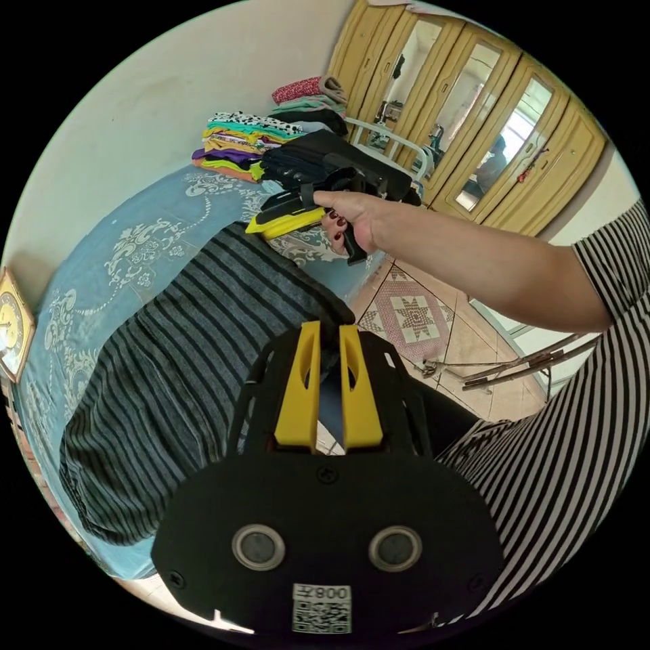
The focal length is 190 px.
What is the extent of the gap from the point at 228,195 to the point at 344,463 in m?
1.15

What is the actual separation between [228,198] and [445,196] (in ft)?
6.54

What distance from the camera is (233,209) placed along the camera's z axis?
729 mm

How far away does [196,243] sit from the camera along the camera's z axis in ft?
2.04

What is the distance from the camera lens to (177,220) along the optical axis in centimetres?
63.6

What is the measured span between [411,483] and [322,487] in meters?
0.03

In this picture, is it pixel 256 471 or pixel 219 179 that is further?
pixel 219 179

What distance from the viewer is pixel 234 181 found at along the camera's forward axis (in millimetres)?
809

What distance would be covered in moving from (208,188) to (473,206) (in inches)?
90.92

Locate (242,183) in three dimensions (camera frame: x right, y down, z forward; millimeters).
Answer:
(-470, -830, 813)

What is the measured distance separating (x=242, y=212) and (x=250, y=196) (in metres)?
0.15

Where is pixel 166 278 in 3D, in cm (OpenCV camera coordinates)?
(-59.3, -19.7, 54.3)

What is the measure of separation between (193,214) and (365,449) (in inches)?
41.77

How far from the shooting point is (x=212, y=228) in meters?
0.67

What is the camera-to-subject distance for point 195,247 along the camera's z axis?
2.019 feet

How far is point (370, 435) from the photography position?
64mm

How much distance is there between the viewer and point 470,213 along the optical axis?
141.5 centimetres

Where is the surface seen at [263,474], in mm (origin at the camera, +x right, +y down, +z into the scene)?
(-19, 43, 47)

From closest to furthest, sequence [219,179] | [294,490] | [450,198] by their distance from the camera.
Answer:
[294,490], [219,179], [450,198]

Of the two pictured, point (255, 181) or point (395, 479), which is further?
point (255, 181)

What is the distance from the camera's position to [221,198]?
2.424 feet

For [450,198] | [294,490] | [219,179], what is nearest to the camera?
[294,490]

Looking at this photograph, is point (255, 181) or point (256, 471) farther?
point (255, 181)
